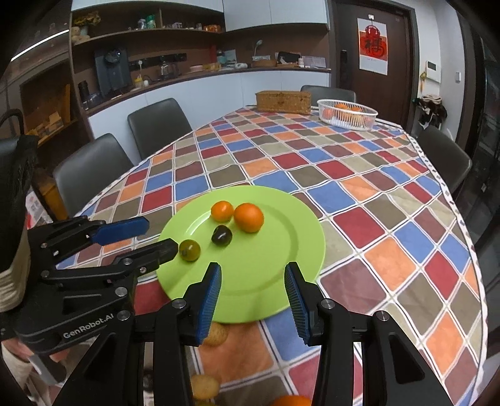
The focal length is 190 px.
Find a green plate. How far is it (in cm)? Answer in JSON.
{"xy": [252, 262], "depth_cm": 22.9}
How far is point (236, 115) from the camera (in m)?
0.817
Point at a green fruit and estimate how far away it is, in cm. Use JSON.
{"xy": [190, 250], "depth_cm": 22.4}
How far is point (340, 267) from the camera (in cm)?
21.6
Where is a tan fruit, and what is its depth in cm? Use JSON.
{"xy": [217, 334], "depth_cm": 15.2}
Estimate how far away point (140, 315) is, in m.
0.068
